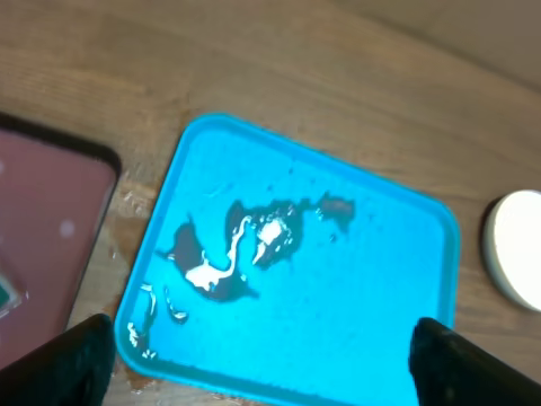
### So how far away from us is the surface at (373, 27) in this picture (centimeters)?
Estimated at 59.9cm.

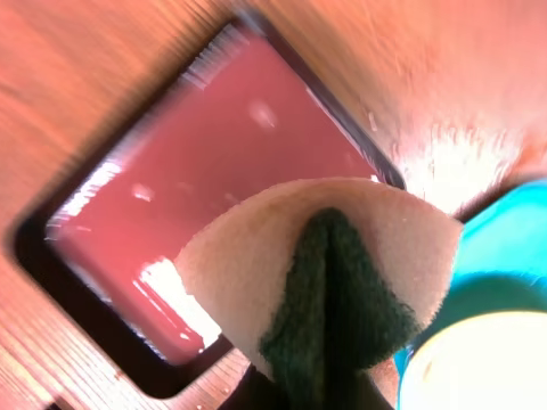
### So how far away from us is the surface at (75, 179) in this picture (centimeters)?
Estimated at 31.8cm.

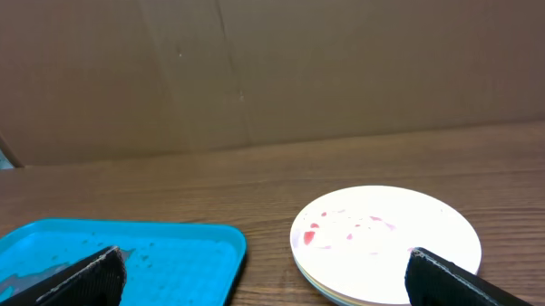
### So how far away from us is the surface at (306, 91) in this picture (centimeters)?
Estimated at 58.7cm.

